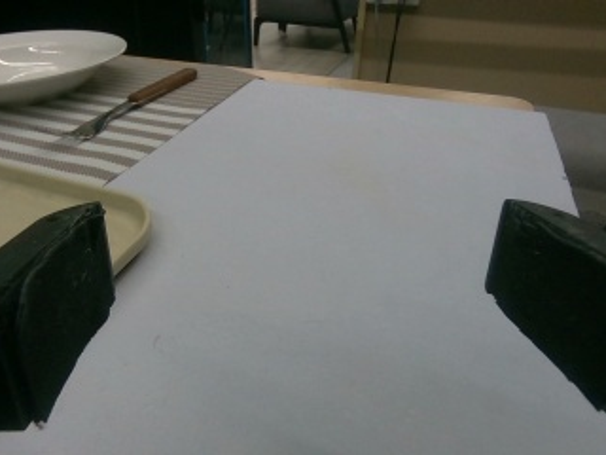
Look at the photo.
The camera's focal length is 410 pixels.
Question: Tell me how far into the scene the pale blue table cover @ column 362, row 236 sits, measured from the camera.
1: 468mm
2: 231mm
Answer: 2

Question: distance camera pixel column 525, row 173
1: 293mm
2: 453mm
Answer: 1

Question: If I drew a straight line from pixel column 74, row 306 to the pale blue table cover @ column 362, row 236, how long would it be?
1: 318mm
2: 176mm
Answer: 2

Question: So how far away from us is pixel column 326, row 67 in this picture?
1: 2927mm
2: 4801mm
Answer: 1

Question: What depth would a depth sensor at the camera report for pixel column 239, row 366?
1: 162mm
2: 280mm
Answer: 1

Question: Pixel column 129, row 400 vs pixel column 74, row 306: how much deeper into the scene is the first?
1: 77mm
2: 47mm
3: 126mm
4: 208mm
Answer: 1

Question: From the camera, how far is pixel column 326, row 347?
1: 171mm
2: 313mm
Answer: 1

